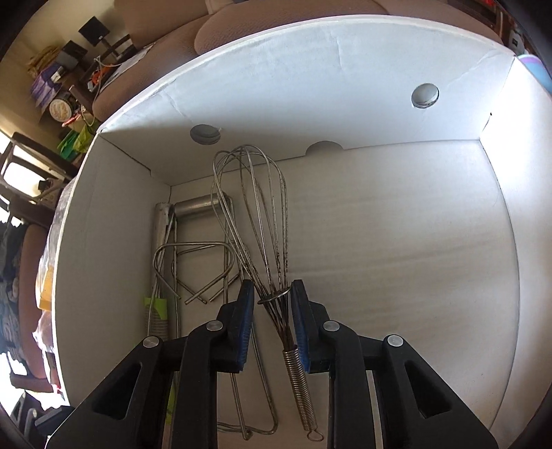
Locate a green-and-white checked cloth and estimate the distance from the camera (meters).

I can't see the green-and-white checked cloth here.

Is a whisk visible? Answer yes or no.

Yes.

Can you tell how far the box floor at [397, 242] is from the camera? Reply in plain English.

Around 0.121 meters.

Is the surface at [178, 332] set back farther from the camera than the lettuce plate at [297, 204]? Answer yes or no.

I'd need a view that shows the lettuce plate, and this one doesn't.

